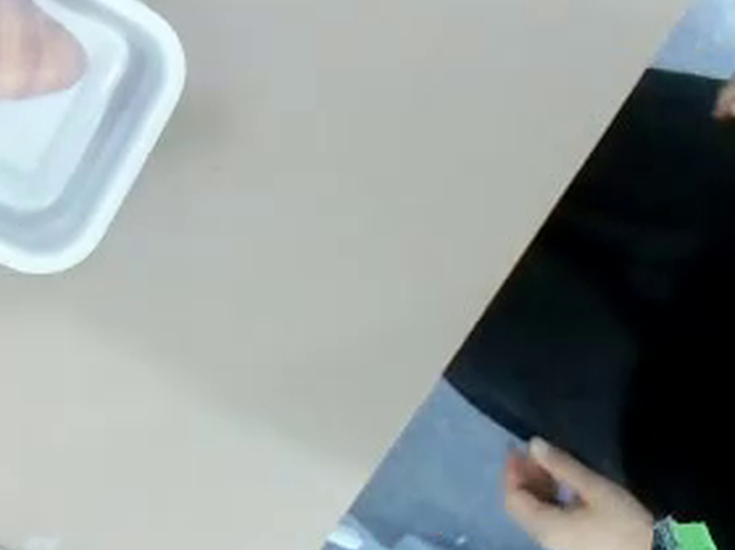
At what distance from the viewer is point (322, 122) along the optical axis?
1.727 ft

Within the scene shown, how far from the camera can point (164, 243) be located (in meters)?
0.51

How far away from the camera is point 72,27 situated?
0.45 meters

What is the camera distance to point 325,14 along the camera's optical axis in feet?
1.66

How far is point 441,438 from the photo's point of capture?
1820mm

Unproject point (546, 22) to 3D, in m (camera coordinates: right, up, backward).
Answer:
(0.108, 0.154, -0.563)

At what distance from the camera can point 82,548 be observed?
55.3 cm

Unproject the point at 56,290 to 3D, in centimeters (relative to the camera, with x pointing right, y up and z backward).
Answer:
(-16.6, -0.7, -49.5)

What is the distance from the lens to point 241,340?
0.55 metres

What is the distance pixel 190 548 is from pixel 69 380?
0.479 ft

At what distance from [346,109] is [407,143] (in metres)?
0.04

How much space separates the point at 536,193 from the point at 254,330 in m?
0.20

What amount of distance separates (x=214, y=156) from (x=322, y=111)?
0.213 ft

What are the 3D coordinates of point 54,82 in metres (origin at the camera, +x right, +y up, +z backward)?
(-0.148, 0.093, -0.434)

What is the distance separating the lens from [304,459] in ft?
1.96

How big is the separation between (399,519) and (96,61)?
1512 mm

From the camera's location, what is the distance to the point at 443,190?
0.57m
